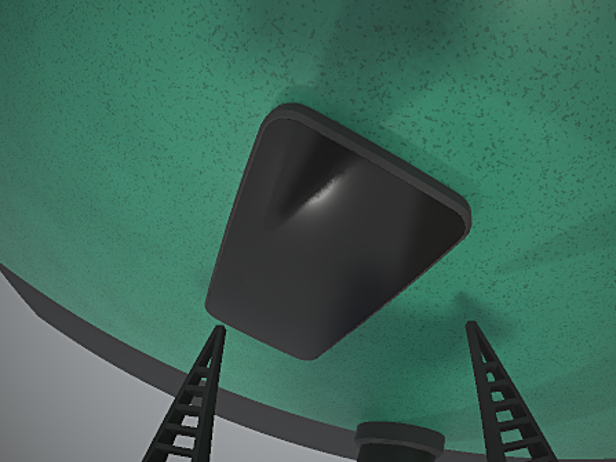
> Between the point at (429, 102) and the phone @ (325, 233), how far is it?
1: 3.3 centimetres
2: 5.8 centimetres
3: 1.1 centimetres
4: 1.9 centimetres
2
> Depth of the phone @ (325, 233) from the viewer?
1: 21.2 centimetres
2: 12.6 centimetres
2
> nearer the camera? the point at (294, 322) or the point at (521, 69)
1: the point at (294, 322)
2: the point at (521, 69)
2
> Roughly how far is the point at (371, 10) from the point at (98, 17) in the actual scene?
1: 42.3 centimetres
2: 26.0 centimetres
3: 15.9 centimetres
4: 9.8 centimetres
4
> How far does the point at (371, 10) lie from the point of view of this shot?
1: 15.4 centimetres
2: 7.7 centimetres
2
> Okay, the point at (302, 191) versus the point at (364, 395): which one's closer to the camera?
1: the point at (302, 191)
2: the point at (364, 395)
1
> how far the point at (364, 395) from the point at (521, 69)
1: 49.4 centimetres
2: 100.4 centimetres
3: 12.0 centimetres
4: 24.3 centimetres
4
